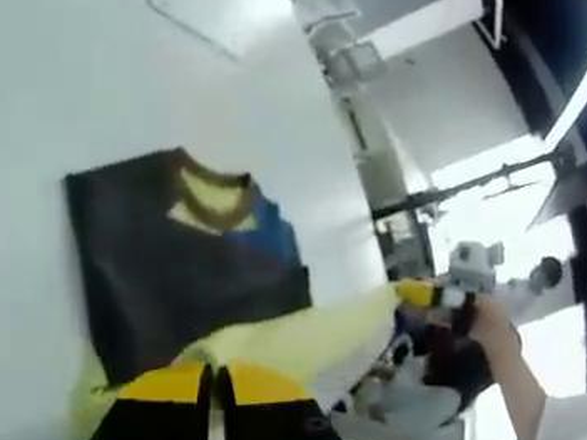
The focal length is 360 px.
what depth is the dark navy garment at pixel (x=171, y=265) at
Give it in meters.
0.278 meters

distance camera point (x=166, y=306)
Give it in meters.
0.257 meters

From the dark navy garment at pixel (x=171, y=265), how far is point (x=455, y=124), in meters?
5.136 meters

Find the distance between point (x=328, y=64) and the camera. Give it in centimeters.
355.4 centimeters

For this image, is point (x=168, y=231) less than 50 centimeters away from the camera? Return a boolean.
True

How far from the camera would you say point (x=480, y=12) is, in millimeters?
3756 millimeters

